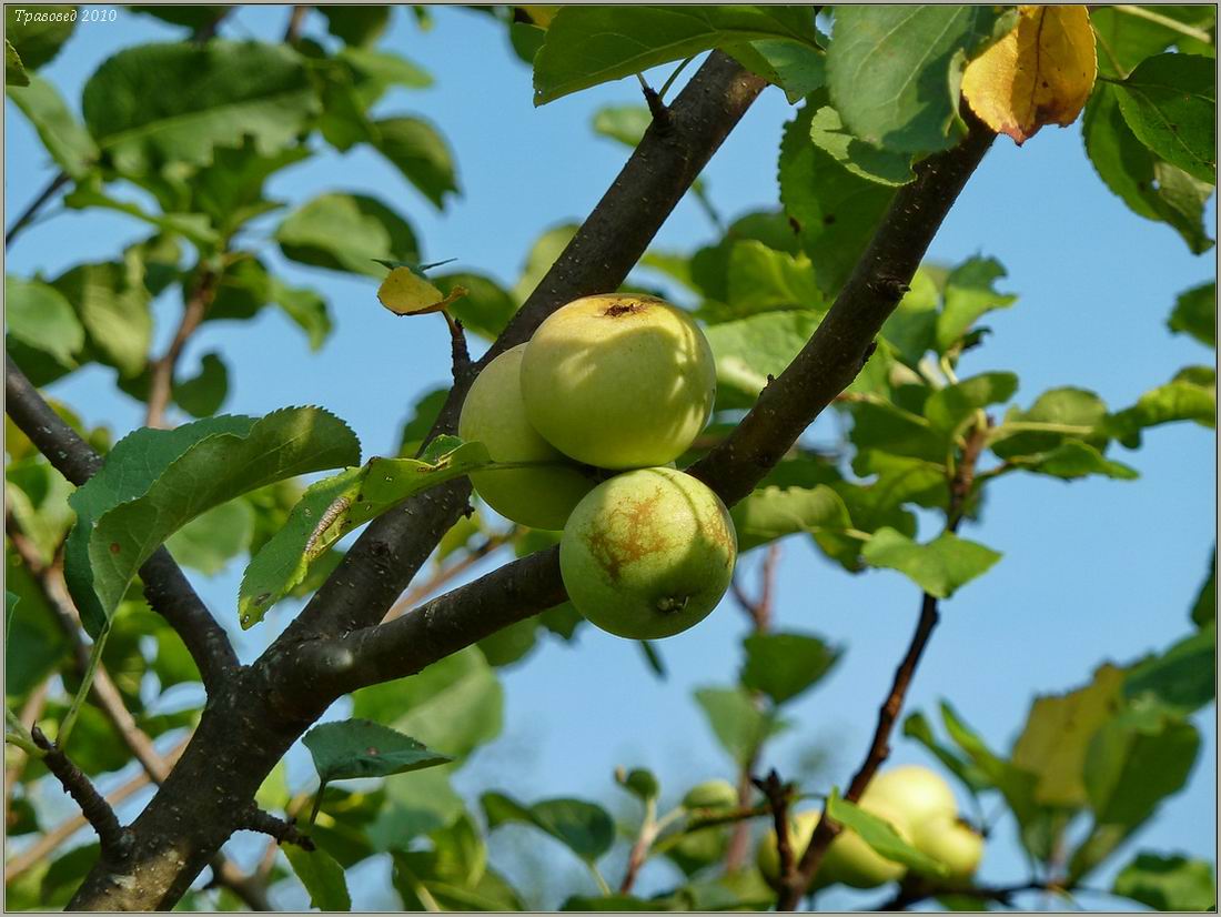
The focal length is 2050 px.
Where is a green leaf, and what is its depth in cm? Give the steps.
Position in the image: (184, 489)
Edges: (68, 557), (324, 411)
Size in the image = sqrt((324 - 68)^2 + (557 - 411)^2) = 295 px
True size: about 9.4 cm
Depth = focal length * true size / size in the image = 2050 * 9.4 / 295 = 65.3 cm
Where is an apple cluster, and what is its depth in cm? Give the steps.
Position in the image: (609, 457)
Edges: (563, 306), (666, 636)
Size in the image = sqrt((666 - 563)^2 + (636 - 306)^2) = 346 px
True size: about 10.3 cm
Depth = focal length * true size / size in the image = 2050 * 10.3 / 346 = 61.0 cm
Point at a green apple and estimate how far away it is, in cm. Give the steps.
Position in the image: (619, 380)
Edges: (522, 373), (715, 388)
Size in the image = sqrt((715 - 522)^2 + (388 - 373)^2) = 194 px
True size: about 5.8 cm
Depth = focal length * true size / size in the image = 2050 * 5.8 / 194 = 61.3 cm
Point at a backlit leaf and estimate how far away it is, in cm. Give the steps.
Position in the image: (930, 560)
Edges: (864, 550), (990, 566)
Size in the image = sqrt((990 - 864)^2 + (566 - 550)^2) = 127 px
True size: about 5.4 cm
Depth = focal length * true size / size in the image = 2050 * 5.4 / 127 = 87.2 cm
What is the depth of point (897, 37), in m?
0.54
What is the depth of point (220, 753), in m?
0.68
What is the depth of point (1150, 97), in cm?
63.2
